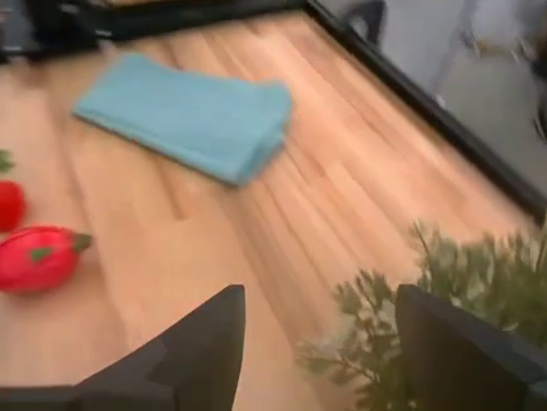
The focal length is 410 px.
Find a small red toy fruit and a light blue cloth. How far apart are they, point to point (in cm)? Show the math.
Small red toy fruit: at (31, 261), depth ≈ 29.2 cm
Light blue cloth: at (207, 119), depth ≈ 45.1 cm
Gap across the image ≈ 17.3 cm
Depth gap = 45.1 - 29.2 = 15.9 cm
Total distance = sqrt(gap across the image^2 + depth gap^2) = sqrt(17.3^2 + 15.9^2) = 23.5 cm
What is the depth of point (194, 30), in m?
0.588
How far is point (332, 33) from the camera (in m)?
0.599
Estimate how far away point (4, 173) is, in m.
0.397
